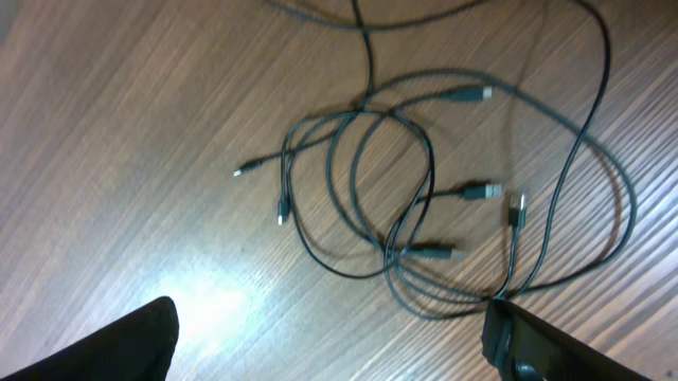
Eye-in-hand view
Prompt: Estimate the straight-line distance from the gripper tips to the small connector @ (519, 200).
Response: 25.7 centimetres

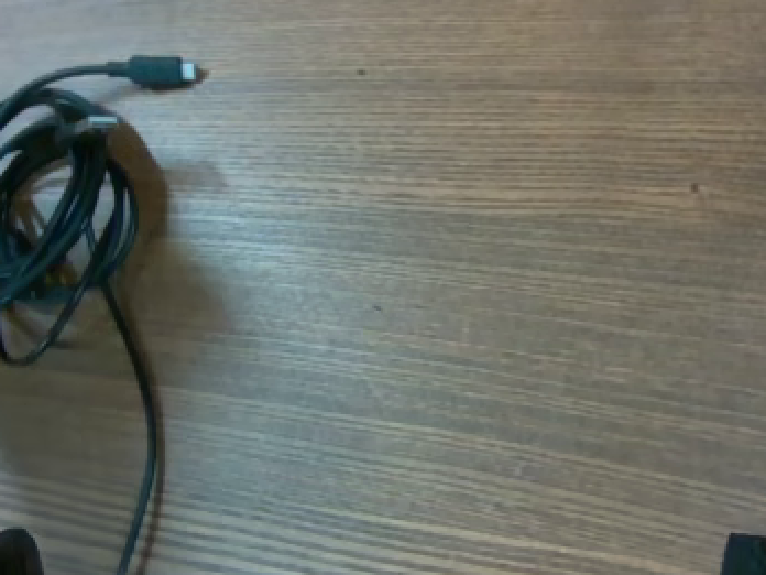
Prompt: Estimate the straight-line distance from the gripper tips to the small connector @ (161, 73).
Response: 28.5 centimetres

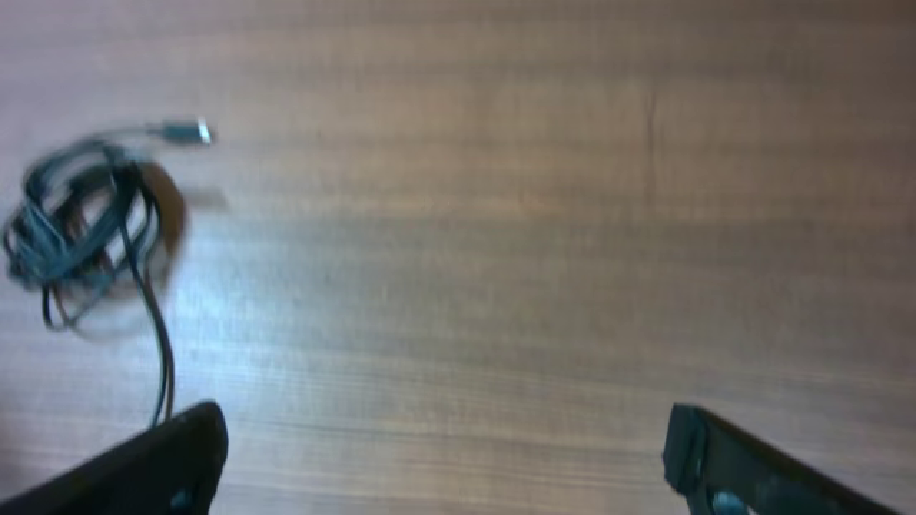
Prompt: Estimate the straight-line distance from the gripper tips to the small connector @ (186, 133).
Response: 31.6 centimetres

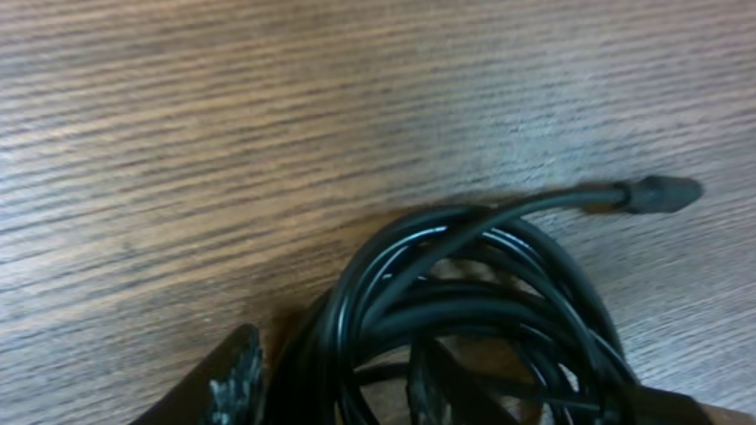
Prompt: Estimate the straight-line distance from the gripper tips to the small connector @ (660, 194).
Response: 11.0 centimetres

